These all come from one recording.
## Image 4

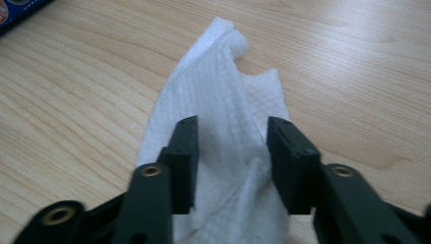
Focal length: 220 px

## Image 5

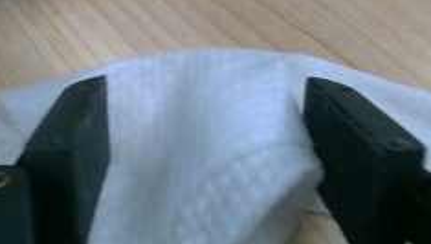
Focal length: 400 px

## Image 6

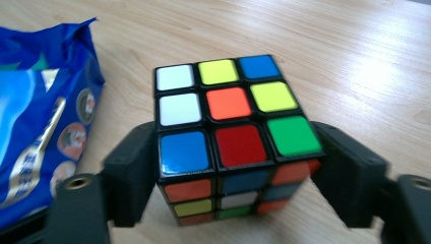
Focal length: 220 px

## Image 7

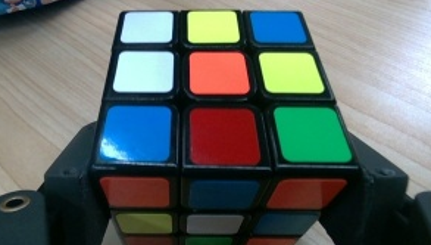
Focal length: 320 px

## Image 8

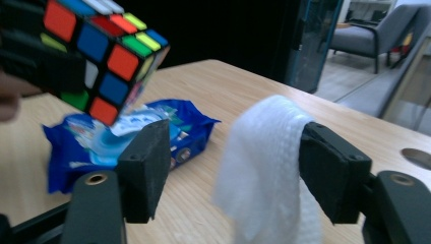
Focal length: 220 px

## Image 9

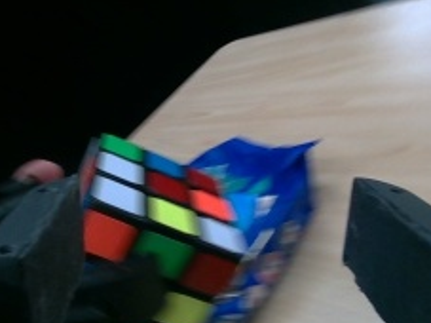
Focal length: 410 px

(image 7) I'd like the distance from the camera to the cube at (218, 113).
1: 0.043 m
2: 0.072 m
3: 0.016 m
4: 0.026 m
2
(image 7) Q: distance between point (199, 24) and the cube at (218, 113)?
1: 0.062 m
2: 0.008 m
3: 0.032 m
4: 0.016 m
3
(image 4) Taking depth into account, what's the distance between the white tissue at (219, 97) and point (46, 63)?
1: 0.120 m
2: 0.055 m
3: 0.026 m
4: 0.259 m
1
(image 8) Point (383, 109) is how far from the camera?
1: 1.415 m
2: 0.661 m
1
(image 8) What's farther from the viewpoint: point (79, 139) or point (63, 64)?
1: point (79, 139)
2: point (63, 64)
1
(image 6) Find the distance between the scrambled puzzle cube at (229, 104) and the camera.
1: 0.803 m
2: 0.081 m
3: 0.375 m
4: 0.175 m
2
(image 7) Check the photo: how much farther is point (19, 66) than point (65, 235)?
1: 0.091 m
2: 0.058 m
1
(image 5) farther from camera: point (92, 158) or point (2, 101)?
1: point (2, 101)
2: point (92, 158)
1
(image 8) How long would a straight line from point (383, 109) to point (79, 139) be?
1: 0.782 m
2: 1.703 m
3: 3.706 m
2
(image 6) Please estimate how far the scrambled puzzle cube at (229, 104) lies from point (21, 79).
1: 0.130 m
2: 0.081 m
1
